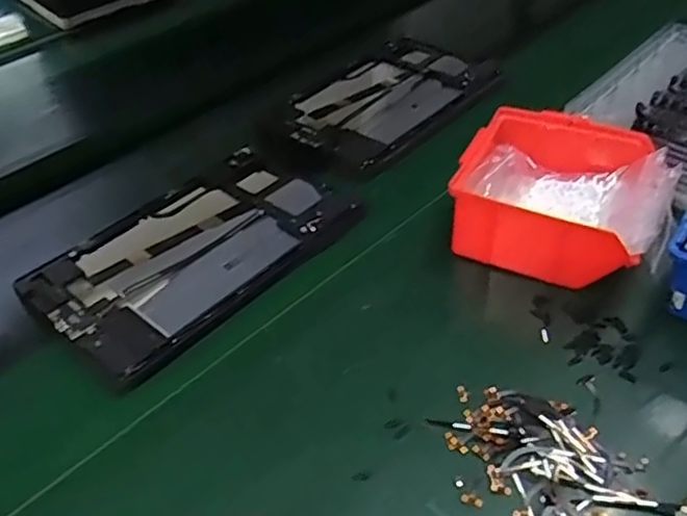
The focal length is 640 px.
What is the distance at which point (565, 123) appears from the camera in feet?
1.653

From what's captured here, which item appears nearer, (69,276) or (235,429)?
(235,429)

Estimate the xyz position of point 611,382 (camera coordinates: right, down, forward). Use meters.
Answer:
(0.169, 0.078, 0.404)

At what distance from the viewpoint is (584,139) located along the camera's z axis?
0.505m

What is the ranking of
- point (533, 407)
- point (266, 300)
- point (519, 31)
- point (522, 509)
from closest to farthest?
point (522, 509), point (533, 407), point (266, 300), point (519, 31)

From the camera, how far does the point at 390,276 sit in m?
0.472

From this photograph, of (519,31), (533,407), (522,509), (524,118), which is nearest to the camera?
(522,509)

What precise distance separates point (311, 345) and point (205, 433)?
89 millimetres

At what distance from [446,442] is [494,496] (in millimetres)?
41

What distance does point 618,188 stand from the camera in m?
0.494

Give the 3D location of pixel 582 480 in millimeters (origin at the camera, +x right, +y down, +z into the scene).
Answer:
(133, 123, 356)

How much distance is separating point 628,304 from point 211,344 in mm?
287

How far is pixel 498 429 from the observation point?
1.258 feet

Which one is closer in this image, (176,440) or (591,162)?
(176,440)

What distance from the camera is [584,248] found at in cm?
42.7

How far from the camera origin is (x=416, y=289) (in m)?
0.466

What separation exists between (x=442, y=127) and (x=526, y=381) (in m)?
0.317

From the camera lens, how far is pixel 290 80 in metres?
1.360

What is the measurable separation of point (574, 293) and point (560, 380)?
7.3 cm

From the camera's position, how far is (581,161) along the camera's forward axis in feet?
1.722

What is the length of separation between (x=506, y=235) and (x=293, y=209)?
7.17 inches

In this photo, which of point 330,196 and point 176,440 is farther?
point 330,196

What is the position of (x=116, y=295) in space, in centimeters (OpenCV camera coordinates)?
(-16.8, 2.8, 47.4)
